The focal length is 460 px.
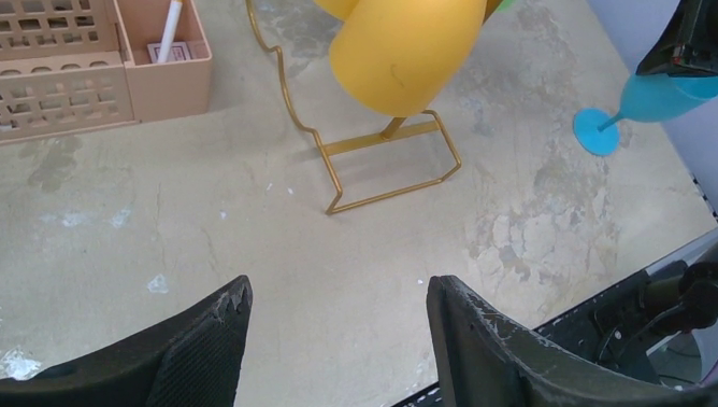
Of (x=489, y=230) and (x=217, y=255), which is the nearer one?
(x=217, y=255)

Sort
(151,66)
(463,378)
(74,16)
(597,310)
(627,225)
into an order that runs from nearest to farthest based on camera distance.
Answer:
(463,378) → (151,66) → (74,16) → (597,310) → (627,225)

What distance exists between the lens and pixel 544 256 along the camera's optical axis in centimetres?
55.5

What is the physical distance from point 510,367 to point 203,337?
67 millimetres

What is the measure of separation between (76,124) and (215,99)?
12.9 centimetres

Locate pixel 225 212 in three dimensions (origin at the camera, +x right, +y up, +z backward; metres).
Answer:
(-0.128, -0.009, -0.447)

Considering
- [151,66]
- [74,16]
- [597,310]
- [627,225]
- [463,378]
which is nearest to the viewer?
[463,378]

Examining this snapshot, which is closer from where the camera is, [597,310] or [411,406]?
[411,406]

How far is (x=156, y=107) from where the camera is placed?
435 mm

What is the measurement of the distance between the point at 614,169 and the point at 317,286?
1.557 ft

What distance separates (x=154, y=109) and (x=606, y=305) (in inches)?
21.51

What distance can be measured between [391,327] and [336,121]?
0.23 m

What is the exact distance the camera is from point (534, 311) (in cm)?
52.2

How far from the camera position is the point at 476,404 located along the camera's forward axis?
102 millimetres

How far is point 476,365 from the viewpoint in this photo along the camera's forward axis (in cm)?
10.2

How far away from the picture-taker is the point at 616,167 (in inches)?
25.84

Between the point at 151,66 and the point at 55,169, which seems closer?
the point at 151,66

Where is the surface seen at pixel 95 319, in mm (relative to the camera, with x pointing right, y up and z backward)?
(-215, -94, -380)

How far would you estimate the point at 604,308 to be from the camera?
54.2 centimetres

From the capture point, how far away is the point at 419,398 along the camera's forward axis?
440 millimetres

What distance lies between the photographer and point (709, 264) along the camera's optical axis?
1.533 ft

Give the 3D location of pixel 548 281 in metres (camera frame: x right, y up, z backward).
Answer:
(0.227, -0.093, -0.543)

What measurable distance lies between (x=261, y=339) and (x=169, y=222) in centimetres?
13.6
